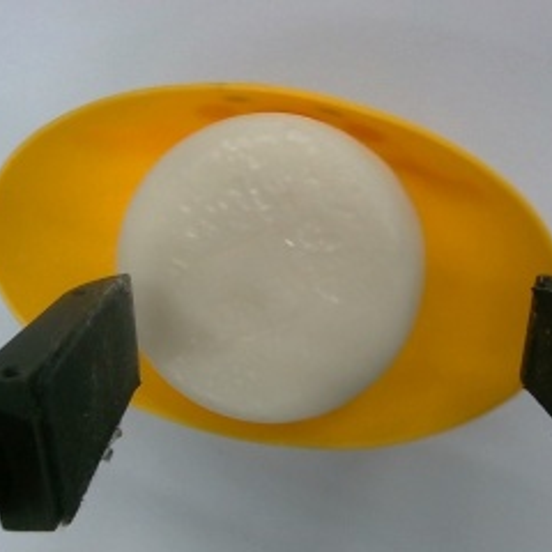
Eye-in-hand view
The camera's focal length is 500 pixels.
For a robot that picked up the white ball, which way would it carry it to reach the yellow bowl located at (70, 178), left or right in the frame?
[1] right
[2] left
[2]
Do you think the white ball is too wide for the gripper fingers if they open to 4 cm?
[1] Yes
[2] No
[1]
